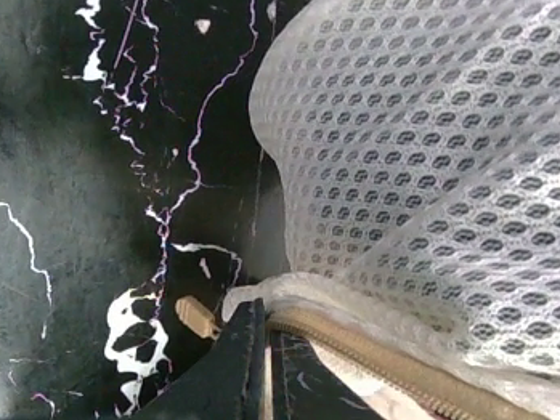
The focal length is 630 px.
Work out how far the laundry bag at [535, 133] is from the camera's viewpoint. In cm, please. Answer in a sentence. It's about 11.2 centimeters away.
Work out how far the spot at pixel [186, 15] is from the camera's viewpoint. In cm, please. Answer in a sentence. It's about 18.2 centimeters away.
Work out how far the spot at pixel [116, 294] is from the camera's viewpoint. In cm, please. Answer in a sentence. It's about 20.8 centimeters away.
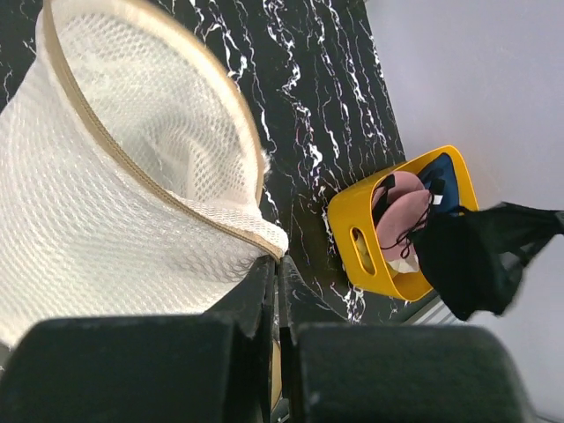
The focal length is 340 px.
Work out how far the spot at pixel [396, 333] is from the camera's viewpoint. In cm, please. Answer in a sentence. It's about 3.4 centimeters away.
Work out how far the spot at pixel [246, 52] is from the camera's viewpoint. In cm, please. Answer in a sentence. It's about 54.9 centimeters away.
Work out how far the spot at pixel [479, 170] is from the camera's viewpoint. In cm, please. Answer in a sentence. It's about 70.8 centimeters away.
